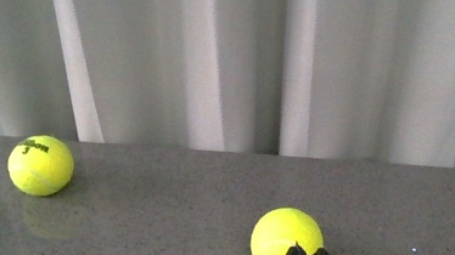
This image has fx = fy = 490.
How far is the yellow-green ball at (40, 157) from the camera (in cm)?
54.9
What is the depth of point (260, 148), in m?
0.679
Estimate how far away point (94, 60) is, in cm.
58.8
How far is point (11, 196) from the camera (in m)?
0.553
